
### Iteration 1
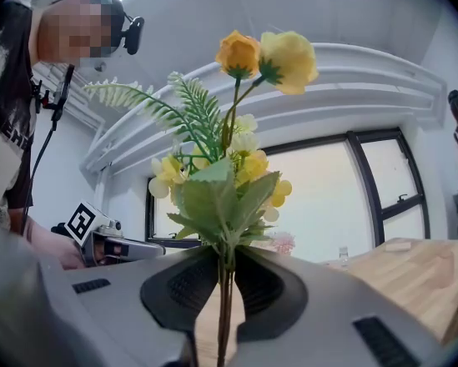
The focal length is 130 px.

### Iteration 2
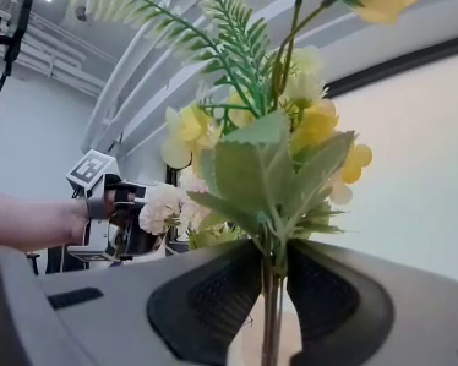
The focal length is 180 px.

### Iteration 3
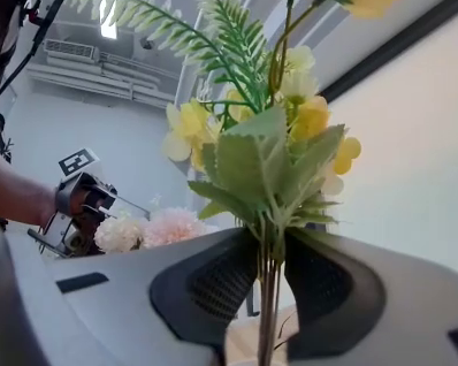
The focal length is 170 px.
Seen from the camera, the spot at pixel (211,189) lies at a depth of 0.10m.
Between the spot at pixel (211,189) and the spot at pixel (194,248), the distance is 0.03m.
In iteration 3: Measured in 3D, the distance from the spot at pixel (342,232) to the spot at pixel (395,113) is 0.66m.
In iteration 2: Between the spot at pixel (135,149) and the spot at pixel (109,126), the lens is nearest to the spot at pixel (109,126).
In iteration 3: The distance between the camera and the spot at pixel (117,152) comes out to 2.33m.
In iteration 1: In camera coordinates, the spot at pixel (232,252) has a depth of 0.09m.
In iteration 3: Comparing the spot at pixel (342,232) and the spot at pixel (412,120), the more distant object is the spot at pixel (342,232).
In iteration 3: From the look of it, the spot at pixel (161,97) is 2.35m from the camera.
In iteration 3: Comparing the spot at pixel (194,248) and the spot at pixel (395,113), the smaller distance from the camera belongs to the spot at pixel (194,248).
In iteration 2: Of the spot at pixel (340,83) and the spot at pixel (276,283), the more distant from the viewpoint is the spot at pixel (340,83).
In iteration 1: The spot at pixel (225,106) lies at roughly 0.95m from the camera.
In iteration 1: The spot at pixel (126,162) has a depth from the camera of 1.52m.
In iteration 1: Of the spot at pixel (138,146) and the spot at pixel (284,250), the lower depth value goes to the spot at pixel (284,250).
